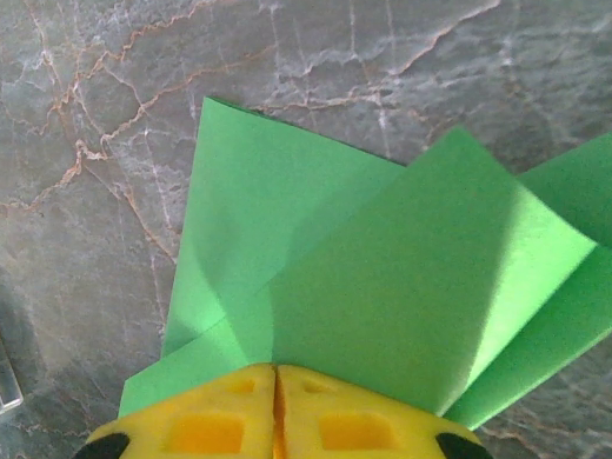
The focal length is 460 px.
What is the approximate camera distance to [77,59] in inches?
4.46

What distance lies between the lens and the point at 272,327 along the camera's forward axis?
87 millimetres

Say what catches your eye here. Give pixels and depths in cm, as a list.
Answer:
- green paper sheet (373, 274): 7.3 cm
- grey marble-look tabletop (137, 51): 10.0 cm

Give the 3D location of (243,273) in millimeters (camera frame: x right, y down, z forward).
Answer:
(-13, 9, 91)

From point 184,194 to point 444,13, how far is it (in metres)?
0.063

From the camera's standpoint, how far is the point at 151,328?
0.116 m

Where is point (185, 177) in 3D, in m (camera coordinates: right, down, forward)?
(-0.026, -0.011, 0.098)

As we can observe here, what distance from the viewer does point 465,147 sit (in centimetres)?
6.2

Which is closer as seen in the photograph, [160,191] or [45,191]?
[160,191]

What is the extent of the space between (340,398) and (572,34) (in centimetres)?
6.1

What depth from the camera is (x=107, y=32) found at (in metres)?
0.104

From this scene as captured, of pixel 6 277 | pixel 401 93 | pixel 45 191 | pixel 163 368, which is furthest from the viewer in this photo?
pixel 6 277

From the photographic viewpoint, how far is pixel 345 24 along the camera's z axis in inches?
2.81

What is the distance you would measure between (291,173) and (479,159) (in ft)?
0.107

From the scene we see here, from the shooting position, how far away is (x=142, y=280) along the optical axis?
4.50 inches

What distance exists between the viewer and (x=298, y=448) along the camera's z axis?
6.2 cm

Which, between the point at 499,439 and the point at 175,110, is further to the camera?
the point at 175,110

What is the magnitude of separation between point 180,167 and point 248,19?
0.035m
